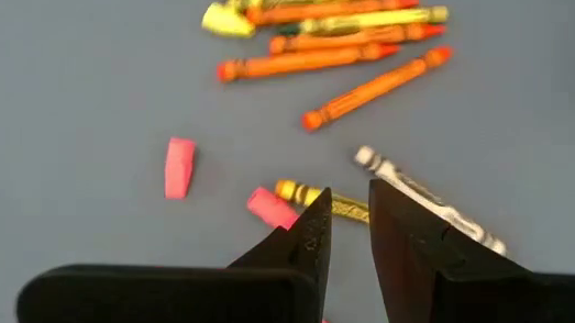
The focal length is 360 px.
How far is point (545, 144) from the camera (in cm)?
18.2
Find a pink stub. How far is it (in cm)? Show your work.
Location: (180, 146)
Edges: (174, 199), (182, 138)
Size in pixels = √((182 - 174)² + (199 - 138)²) = 62 px
Real size ≈ 2.7 cm
Distance from the camera = focal length · real size / size in pixels = 360 · 2.7 / 62 = 15.7 cm
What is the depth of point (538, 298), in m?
0.036
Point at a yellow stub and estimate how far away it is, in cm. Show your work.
Location: (224, 22)
Edges: (205, 14), (254, 31)
Size in pixels = √((254 - 205)² + (31 - 14)²) = 52 px
Real size ≈ 2.6 cm
Distance from the camera = focal length · real size / size in pixels = 360 · 2.6 / 52 = 18.0 cm
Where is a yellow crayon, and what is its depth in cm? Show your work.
Location: (338, 25)
Edges: (278, 32), (448, 13)
Size in pixels = √((448 - 278)² + (32 - 13)²) = 171 px
Real size ≈ 9.2 cm
Distance from the camera = focal length · real size / size in pixels = 360 · 9.2 / 171 = 19.4 cm
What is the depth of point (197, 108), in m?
0.173
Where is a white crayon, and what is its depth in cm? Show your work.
Location: (368, 159)
Edges: (358, 152), (506, 250)
Size in pixels = √((506 - 358)² + (250 - 152)²) = 178 px
Real size ≈ 8.2 cm
Distance from the camera = focal length · real size / size in pixels = 360 · 8.2 / 178 = 16.6 cm
